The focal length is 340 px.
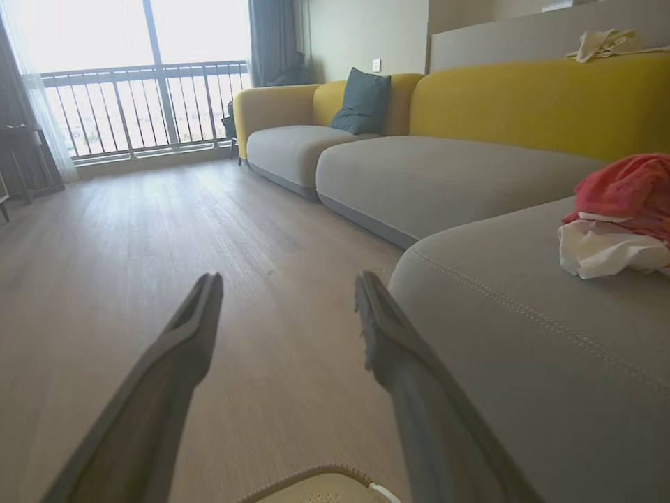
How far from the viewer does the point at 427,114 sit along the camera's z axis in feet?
5.60

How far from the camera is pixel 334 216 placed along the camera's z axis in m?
1.73

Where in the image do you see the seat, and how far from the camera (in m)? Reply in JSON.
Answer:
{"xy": [553, 377], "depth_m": 0.422}

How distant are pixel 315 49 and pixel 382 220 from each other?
235.5 cm

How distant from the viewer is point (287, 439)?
0.65 metres

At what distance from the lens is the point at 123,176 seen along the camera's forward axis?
2780 mm

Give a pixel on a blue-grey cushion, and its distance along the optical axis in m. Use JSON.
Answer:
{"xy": [363, 101], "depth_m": 1.898}

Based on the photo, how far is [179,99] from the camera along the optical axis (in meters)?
3.01

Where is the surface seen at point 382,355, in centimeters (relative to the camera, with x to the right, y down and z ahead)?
(1.1, 2.5, 8.3)

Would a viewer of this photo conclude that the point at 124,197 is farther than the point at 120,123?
No

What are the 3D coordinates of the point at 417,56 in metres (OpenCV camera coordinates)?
(0.495, -1.173, 2.060)

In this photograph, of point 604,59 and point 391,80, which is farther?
point 391,80

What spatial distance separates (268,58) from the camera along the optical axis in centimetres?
313.3

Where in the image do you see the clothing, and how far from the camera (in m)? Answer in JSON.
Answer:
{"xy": [656, 199], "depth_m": 0.458}

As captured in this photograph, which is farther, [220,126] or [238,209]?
[220,126]

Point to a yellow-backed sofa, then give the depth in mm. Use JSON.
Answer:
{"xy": [553, 104], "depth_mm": 1218}

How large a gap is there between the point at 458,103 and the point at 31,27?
10.246 feet

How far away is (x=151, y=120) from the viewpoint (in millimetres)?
2940

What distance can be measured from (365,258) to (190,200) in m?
1.30

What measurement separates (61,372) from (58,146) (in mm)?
2553

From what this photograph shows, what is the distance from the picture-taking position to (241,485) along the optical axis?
56.5 centimetres
